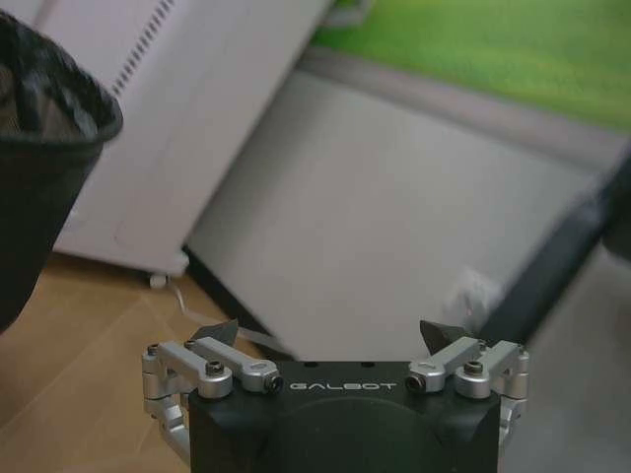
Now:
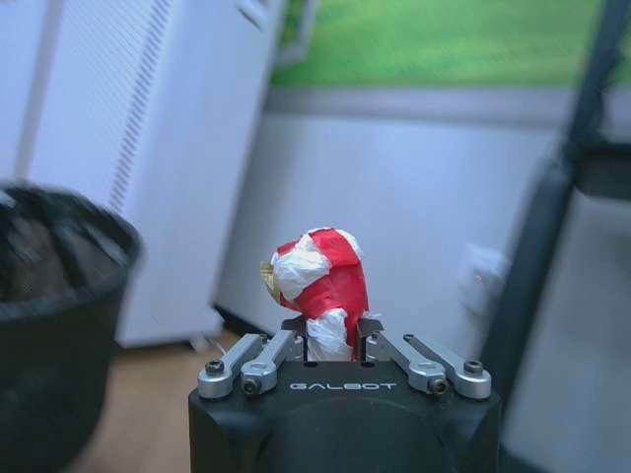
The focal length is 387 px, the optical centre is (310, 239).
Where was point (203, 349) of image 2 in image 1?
[159, 287]
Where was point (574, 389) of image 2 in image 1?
[525, 448]
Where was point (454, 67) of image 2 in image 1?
[511, 79]
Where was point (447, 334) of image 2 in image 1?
[412, 351]
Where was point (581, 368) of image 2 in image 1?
[540, 428]
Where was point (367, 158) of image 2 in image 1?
[390, 147]
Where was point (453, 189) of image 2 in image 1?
[468, 205]
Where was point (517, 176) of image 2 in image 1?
[539, 212]
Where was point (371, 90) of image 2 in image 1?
[417, 78]
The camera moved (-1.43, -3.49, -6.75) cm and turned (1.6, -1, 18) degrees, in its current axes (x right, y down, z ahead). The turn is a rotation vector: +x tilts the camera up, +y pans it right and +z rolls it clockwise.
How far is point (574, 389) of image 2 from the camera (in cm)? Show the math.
Match in image 1: (525, 448)
Lens distortion: small
Corrected for the turn = (525, 448) rotated by (-1.6, 1, -18) degrees = (594, 384)
Parallax in x = 594 − 574 = 20 px
Pixels from centre = 594 − 310 = 284 px
Depth = (focal length × move right − pixels from centre × move ahead) ÷ parallax = (387 × (-1.43) − 284 × (-6.75)) ÷ 20 = (-553.41 − (-1917)) ÷ 20 = 1363.59 ÷ 20 = 68.2 cm
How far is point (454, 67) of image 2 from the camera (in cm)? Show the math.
Match in image 1: (511, 79)
Lens distortion: small
Corrected for the turn = (511, 79) rotated by (-1.6, 1, -18) degrees = (459, 35)
Parallax in y = 35 − 67 = -32 px
Pixels from centre = 35 − 239 = -204 px
Depth = (focal length × move down − pixels from centre × move ahead) ÷ parallax = (387 × (-3.49) − (-204) × (-6.75)) ÷ (-32) = (-1350.63 − 1377) ÷ (-32) = -2727.63 ÷ (-32) = 85.2 cm
